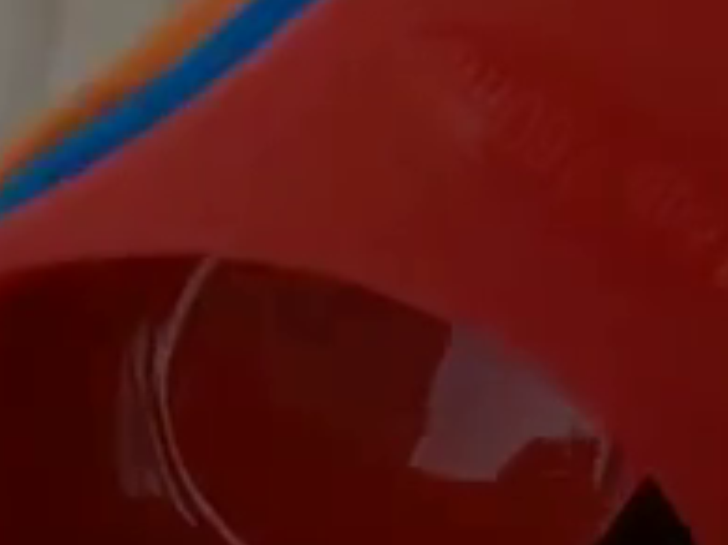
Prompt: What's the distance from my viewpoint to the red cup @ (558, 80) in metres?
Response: 0.075 metres

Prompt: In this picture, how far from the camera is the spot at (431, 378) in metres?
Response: 0.124 metres

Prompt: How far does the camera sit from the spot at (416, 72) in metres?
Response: 0.077 metres

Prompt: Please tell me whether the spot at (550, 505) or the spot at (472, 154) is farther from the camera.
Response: the spot at (550, 505)

